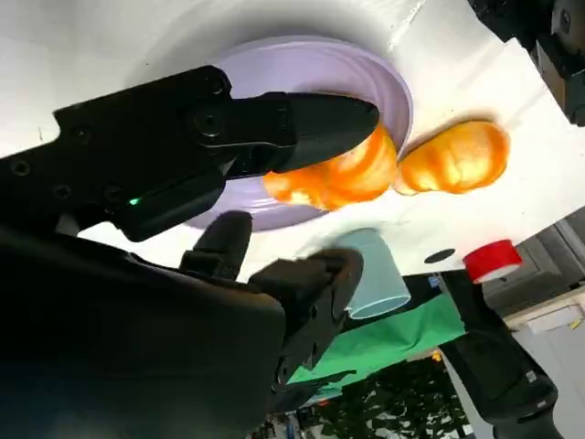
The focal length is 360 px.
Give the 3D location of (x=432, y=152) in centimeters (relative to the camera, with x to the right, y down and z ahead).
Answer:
(12.2, -6.2, 31.2)

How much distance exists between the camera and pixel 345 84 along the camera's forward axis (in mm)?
230

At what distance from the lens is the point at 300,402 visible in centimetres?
120.9

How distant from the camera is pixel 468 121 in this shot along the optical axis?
0.31 meters

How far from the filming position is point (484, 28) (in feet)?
0.75

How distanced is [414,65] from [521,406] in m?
1.42

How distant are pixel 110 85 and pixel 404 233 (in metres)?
0.42

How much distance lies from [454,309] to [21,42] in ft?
3.86

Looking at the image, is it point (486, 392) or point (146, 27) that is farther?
point (486, 392)

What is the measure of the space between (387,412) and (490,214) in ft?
12.40

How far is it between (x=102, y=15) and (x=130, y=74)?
3.2 centimetres

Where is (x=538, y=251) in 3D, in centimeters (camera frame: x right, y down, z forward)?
(139.0, 16.4, 200.5)

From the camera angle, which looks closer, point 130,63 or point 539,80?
point 130,63

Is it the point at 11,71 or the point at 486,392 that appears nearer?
the point at 11,71

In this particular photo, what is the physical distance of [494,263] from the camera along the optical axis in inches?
25.94

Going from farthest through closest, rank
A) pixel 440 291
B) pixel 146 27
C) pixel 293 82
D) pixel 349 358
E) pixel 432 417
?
pixel 432 417 → pixel 440 291 → pixel 349 358 → pixel 293 82 → pixel 146 27

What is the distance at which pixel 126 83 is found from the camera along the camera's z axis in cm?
19.3

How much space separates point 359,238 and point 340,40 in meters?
0.29

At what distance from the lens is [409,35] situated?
8.57 inches

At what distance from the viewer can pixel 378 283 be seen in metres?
0.42

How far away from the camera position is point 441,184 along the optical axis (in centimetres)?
32.5

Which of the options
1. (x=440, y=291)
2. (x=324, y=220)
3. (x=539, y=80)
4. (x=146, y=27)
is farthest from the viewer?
(x=440, y=291)

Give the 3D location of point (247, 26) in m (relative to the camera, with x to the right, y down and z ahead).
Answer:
(-0.024, -0.102, 0.185)
